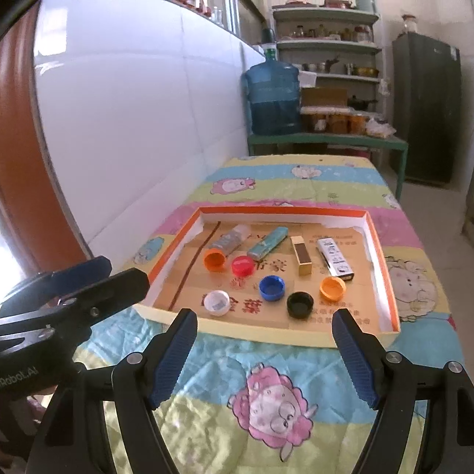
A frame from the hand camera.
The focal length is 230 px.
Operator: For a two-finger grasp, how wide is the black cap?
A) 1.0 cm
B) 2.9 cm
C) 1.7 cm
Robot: B
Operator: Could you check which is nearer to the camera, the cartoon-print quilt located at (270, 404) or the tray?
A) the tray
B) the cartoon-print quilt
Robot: B
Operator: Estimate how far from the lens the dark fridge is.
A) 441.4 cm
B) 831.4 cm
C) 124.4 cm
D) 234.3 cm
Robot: C
